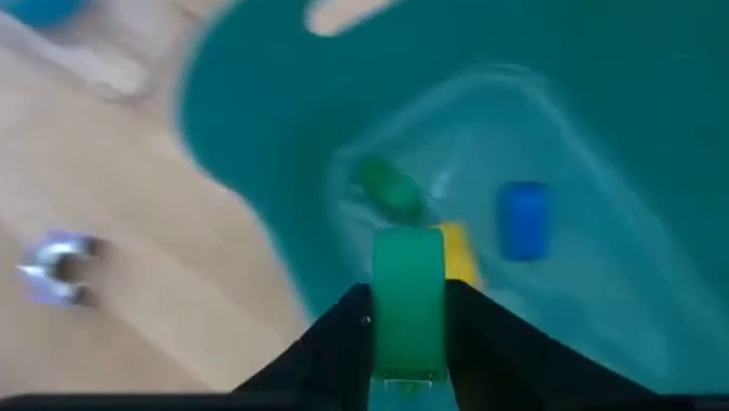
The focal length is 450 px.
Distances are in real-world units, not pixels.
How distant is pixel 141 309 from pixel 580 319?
0.25 meters

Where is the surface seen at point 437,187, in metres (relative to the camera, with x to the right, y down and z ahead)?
(0.041, -0.010, 0.253)

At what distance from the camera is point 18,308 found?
0.916ft

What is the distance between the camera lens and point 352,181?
10.27 inches

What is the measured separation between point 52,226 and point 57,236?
0.02 m

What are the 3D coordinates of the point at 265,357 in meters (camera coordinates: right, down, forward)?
(-0.056, 0.085, 0.248)

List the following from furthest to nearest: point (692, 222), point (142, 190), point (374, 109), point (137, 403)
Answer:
1. point (142, 190)
2. point (374, 109)
3. point (692, 222)
4. point (137, 403)

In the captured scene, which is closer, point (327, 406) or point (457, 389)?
point (327, 406)

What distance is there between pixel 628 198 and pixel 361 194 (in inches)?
5.57

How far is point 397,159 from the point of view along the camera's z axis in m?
0.26

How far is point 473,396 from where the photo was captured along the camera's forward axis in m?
0.08

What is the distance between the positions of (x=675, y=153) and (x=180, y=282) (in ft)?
0.88

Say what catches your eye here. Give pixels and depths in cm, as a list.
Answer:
- green tape [408, 297]: 10.0 cm

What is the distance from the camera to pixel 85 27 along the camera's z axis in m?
0.32

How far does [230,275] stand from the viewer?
263 millimetres

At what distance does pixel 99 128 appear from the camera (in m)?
0.30

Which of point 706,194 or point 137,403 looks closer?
point 137,403

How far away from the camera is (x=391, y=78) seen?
0.25 metres
